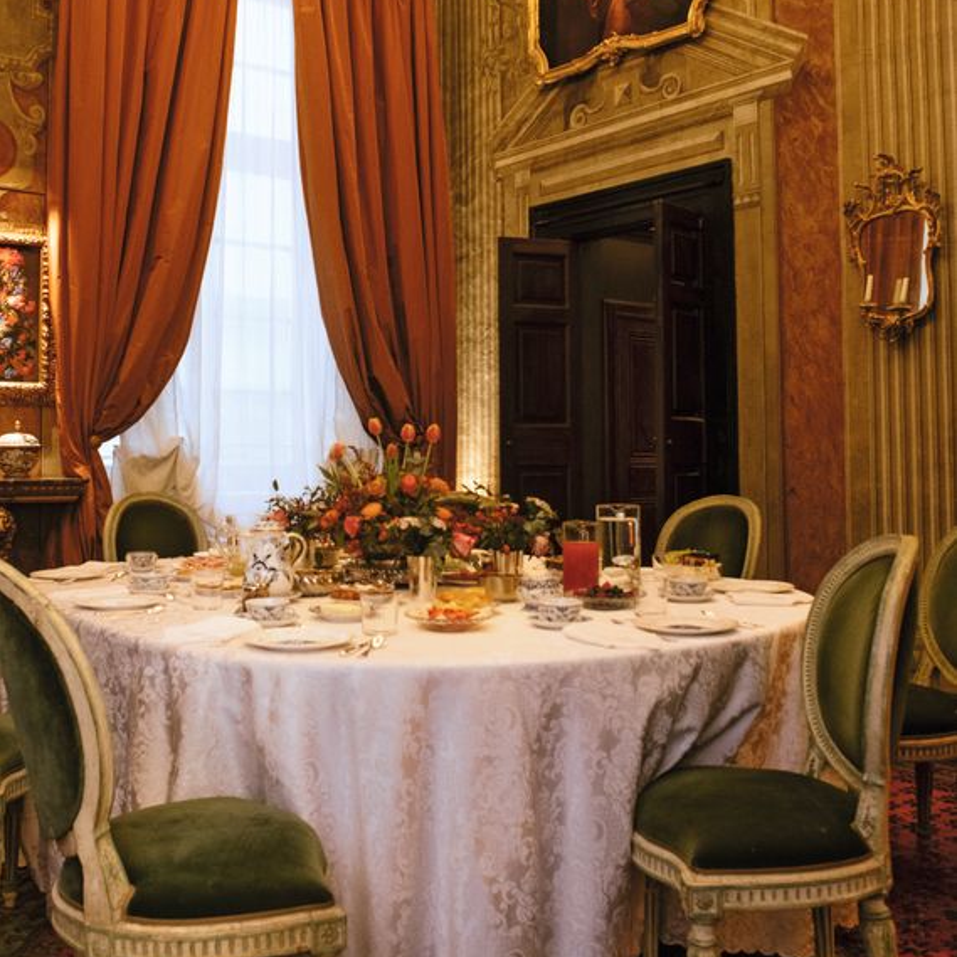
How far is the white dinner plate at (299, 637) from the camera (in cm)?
238.3
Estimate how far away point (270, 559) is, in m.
2.869
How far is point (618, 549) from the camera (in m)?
3.088
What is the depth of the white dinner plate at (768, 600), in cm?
300.8
